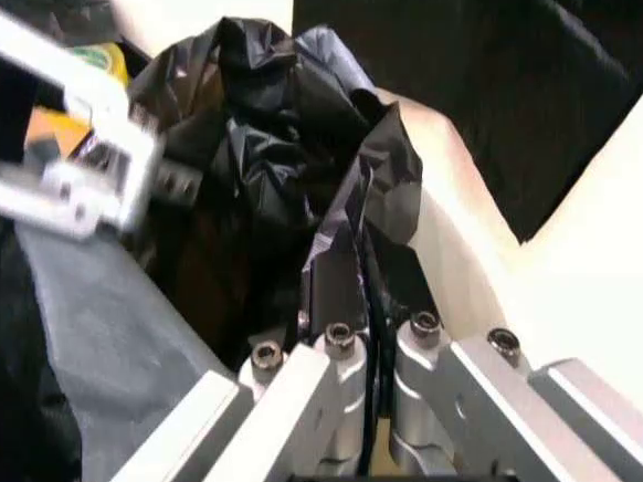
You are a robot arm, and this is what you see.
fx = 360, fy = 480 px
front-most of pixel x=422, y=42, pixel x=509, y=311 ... pixel x=422, y=42
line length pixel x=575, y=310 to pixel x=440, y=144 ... 19.3 centimeters
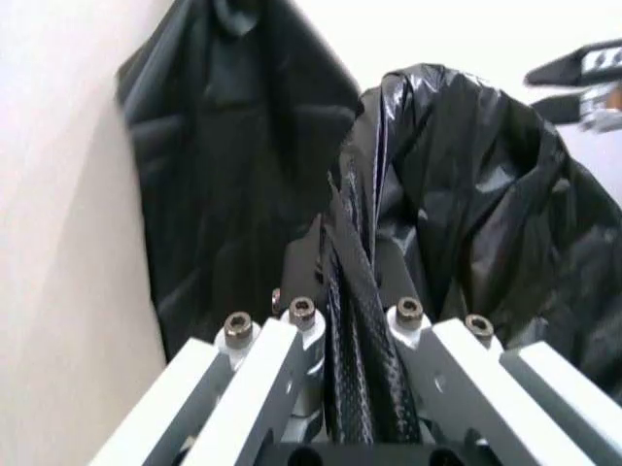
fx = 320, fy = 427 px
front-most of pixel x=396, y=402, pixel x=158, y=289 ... pixel x=396, y=402
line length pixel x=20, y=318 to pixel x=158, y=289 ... 12.8 centimeters
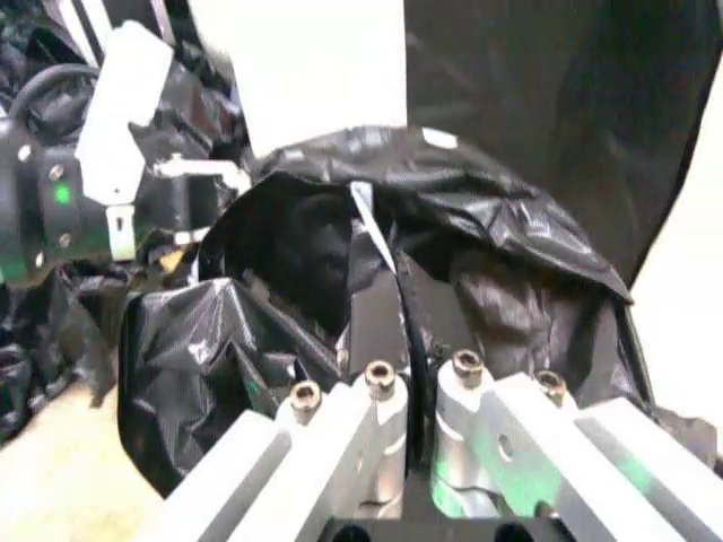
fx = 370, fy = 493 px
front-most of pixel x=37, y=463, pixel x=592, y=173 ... pixel x=592, y=173
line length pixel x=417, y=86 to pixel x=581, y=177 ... 19.1 centimeters
